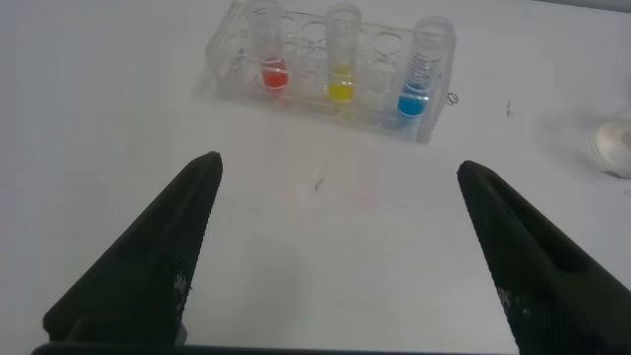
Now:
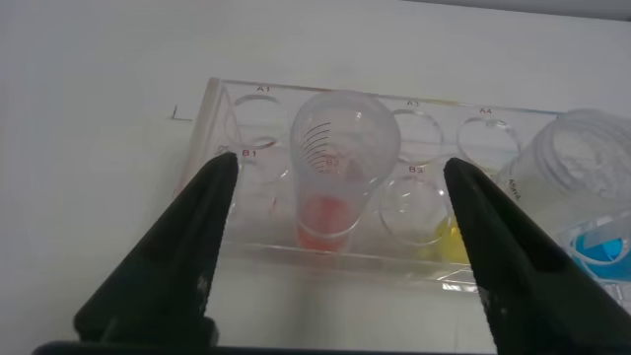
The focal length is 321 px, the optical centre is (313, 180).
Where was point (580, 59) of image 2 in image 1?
[475, 21]
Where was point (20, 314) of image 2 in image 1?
[140, 110]
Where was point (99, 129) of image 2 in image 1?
[181, 38]
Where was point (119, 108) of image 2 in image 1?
[193, 29]
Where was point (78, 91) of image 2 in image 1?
[173, 19]
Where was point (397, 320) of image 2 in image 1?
[309, 134]
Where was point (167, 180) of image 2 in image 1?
[211, 64]
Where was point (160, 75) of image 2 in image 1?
[216, 14]
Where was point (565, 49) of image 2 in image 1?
[468, 14]
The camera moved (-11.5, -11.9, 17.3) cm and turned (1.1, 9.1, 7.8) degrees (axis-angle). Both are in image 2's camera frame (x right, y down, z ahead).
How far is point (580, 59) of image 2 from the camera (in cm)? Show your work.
Match in image 1: (475, 21)
Lens distortion: small
Without the rotation = (475, 21) rotated by (-1.1, -9.1, -7.8) degrees = (394, 22)
Parallax in x = 394 - 580 = -186 px
Pixels from centre = 394 - 313 = 81 px
Depth = (focal length * move right - pixels from centre * move ahead) / parallax = (321 * (-11.5) - 81 * 17.3) / (-186) = (-3691.5 - 1401.3) / (-186) = -5092.8 / (-186) = 27.4 cm
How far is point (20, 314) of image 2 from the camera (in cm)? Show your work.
Match in image 1: (140, 110)
Lens distortion: small
Without the rotation = (140, 110) rotated by (-1.1, -9.1, -7.8) degrees = (60, 139)
Parallax in y = 139 - 314 = -175 px
Pixels from centre = 139 - 180 = -41 px
Depth = (focal length * move down - pixels from centre * move ahead) / parallax = (321 * (-11.9) - (-41) * 17.3) / (-175) = (-3819.9 - (-709.3)) / (-175) = -3110.6 / (-175) = 17.8 cm
